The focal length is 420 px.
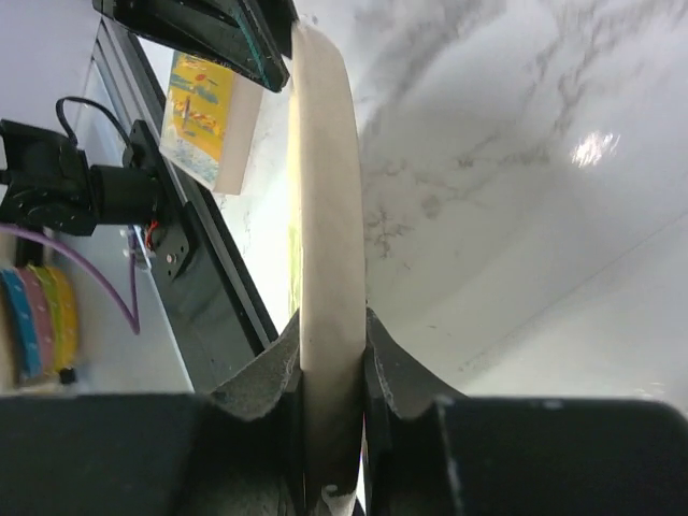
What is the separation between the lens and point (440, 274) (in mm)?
233

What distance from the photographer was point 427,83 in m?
0.233

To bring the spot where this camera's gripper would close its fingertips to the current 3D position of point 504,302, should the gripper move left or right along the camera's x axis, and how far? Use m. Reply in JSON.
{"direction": "right", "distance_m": 0.083}

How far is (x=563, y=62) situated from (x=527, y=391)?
0.153 m

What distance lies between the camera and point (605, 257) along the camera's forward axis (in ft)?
0.583

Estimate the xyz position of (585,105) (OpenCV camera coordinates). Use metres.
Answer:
(0.105, -0.066, 0.180)

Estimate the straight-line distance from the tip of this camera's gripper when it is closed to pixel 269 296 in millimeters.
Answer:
204

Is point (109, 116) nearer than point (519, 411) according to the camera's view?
No

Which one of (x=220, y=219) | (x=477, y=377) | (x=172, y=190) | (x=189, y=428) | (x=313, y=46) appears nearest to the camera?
(x=189, y=428)

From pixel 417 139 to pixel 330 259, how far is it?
16.5cm

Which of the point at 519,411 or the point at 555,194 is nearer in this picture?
the point at 519,411

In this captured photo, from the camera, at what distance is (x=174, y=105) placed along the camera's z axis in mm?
393

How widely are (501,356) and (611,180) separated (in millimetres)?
96

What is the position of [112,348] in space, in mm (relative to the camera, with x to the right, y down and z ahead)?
(-330, 129, 600)

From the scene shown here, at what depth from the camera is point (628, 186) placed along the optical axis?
0.560ft

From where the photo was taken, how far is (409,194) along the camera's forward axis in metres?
0.245

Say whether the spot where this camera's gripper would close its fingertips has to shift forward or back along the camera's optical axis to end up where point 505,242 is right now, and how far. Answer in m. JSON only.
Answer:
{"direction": "forward", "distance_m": 0.058}

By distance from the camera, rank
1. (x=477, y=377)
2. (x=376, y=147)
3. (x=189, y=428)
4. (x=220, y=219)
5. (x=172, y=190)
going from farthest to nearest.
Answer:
1. (x=172, y=190)
2. (x=220, y=219)
3. (x=376, y=147)
4. (x=477, y=377)
5. (x=189, y=428)

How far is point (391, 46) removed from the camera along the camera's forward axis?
24.8 centimetres

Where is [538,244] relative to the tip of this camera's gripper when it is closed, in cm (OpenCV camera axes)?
(9.4, -2.8, 4.8)

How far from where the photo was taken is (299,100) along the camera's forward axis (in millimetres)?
110

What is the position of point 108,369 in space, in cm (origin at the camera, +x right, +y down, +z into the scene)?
(-34.6, 16.3, 61.7)

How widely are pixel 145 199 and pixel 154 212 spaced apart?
0.66 inches

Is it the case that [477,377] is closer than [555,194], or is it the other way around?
[555,194]

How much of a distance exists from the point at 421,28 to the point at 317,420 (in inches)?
8.76

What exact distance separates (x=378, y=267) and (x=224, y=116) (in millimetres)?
181

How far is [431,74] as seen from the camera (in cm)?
23.1
